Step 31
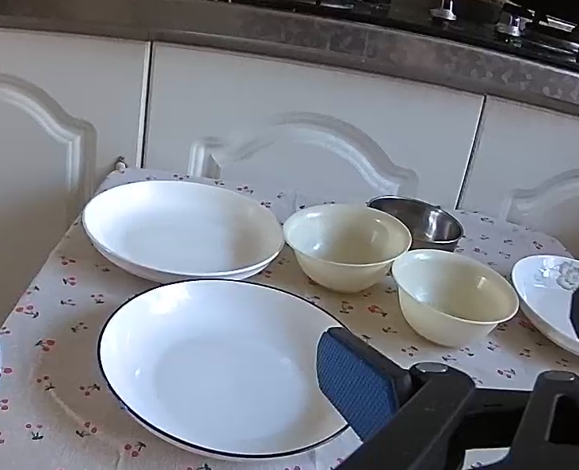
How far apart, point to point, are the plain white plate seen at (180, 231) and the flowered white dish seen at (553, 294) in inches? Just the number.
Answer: 14.0
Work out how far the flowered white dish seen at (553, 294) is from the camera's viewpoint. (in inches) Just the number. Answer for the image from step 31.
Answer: 20.4
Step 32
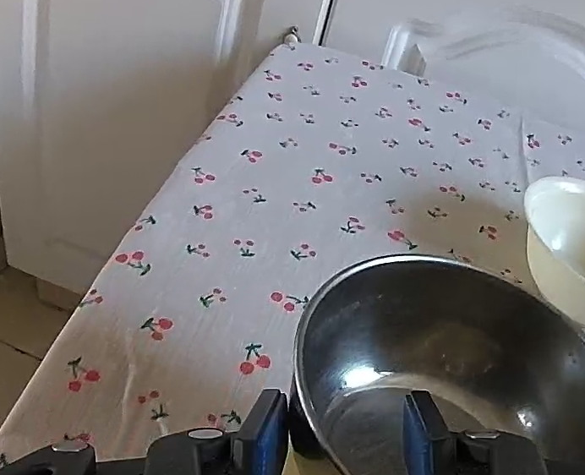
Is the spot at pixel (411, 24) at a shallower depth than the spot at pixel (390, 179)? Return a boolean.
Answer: false
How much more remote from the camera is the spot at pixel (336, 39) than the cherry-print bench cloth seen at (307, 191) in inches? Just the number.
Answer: 6.3
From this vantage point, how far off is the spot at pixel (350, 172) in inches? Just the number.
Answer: 13.7
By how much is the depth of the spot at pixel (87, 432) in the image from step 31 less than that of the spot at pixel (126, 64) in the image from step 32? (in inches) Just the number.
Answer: 10.3
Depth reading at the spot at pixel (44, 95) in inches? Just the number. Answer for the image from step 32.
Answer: 24.3
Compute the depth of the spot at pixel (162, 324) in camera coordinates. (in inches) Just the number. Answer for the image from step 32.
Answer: 9.5
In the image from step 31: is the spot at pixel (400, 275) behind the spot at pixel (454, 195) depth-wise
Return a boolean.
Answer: false
